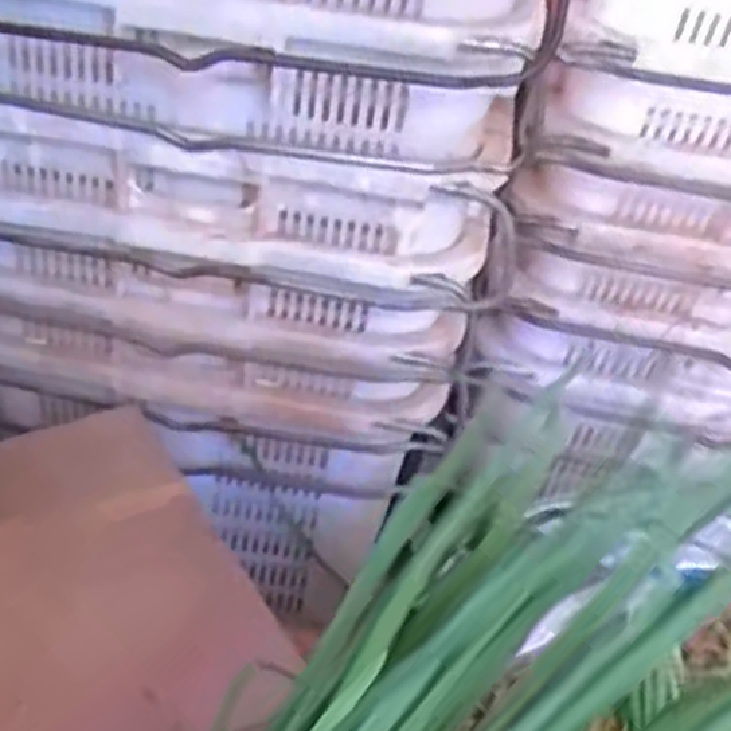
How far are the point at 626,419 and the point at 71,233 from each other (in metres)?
0.545

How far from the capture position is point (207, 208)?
816 millimetres

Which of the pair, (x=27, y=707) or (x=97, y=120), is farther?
(x=97, y=120)

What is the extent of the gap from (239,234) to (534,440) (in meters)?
0.379

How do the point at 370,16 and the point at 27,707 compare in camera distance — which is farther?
the point at 370,16

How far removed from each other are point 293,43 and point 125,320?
0.277 m

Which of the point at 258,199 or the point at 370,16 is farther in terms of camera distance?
the point at 258,199

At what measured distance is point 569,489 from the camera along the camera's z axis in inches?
41.31

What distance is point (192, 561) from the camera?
74.5cm

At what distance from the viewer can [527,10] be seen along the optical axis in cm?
78.2

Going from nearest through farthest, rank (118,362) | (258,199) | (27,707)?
(27,707)
(258,199)
(118,362)

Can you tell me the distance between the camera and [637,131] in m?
0.873

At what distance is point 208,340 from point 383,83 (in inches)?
10.20

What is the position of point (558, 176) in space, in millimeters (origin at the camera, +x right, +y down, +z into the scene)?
(160, -158, 917)

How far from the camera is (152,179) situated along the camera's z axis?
81.1 centimetres

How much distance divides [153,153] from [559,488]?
0.518m

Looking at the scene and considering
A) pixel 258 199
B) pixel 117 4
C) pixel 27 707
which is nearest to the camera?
pixel 27 707

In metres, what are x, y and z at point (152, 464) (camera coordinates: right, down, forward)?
(-0.167, 0.077, 0.802)

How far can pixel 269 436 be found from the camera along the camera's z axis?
0.944 metres

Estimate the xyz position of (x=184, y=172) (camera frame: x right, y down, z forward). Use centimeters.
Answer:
(-13.9, -14.6, 79.4)

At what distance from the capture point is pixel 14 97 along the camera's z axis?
0.766 meters

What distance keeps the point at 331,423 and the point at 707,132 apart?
1.260 feet

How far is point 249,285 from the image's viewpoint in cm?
85.1
